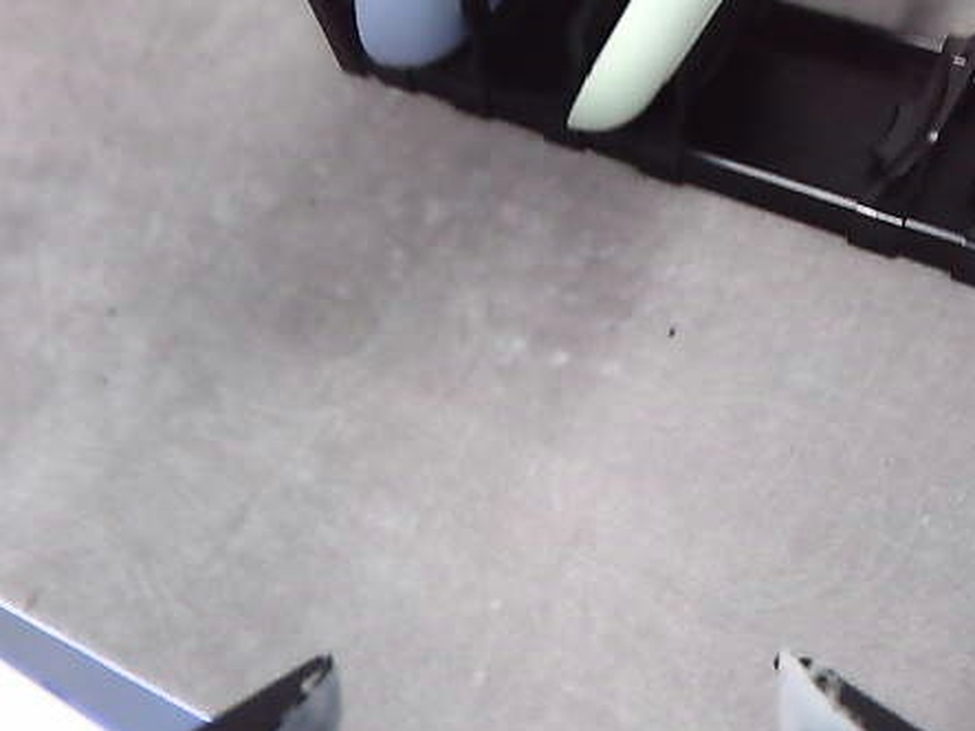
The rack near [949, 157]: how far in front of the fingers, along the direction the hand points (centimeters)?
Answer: Roughly 38.1cm.
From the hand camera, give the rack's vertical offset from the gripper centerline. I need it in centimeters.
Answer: Up: 4.9cm.
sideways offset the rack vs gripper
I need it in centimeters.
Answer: Right: 17.6cm.
